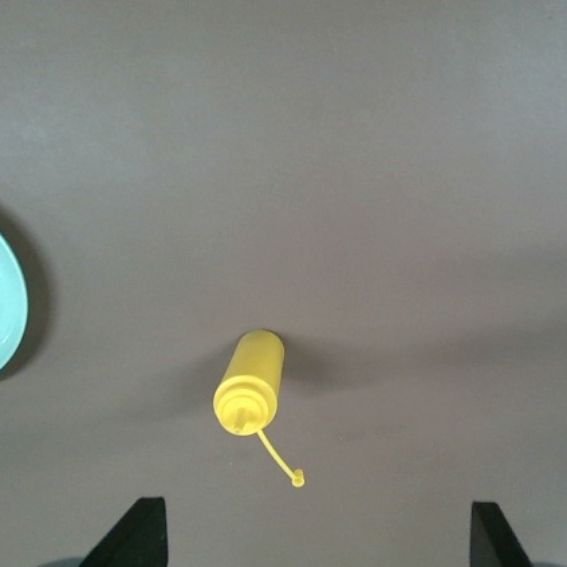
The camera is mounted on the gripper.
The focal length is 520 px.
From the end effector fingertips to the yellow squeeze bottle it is 25.0 centimetres.
